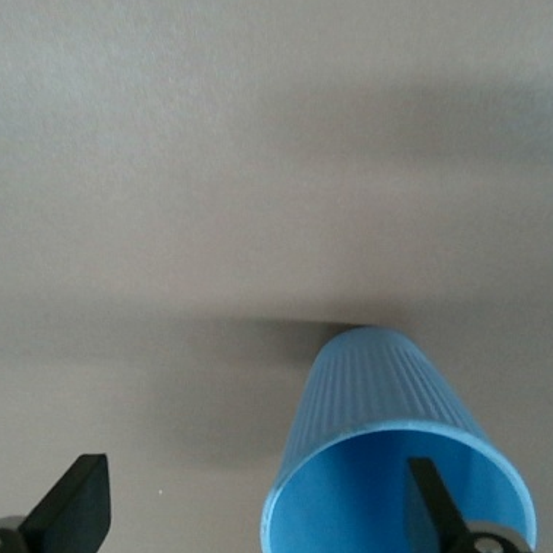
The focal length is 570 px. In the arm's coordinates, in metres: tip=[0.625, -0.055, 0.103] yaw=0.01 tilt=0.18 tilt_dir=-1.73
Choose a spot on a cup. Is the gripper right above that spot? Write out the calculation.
Cup: pixel (381, 393)
Going straight down, the gripper lands at: (255, 495)
Offset right in the picture ≈ 0.037 m
Offset up in the picture ≈ 0.027 m
Picture right, in the arm's axes = (cos(yaw), sin(yaw)) = (cos(0.01), sin(0.01)) = (1.000, 0.010)
Picture up, in the arm's axes = (-sin(yaw), cos(yaw)) = (-0.010, 1.000)
Move = offset right × picture right + offset up × picture up = 0.037 × (1.000, 0.010) + 0.027 × (-0.010, 1.000) = (0.037, 0.027) m
Target = tip + move = (0.625, -0.055) + (0.037, 0.027) = (0.662, -0.028) m
Length of the move = √(0.037² + 0.027²) = 0.046 m
Lined up (within 0.02 m)? 0.046 ≥ 0.02, so no
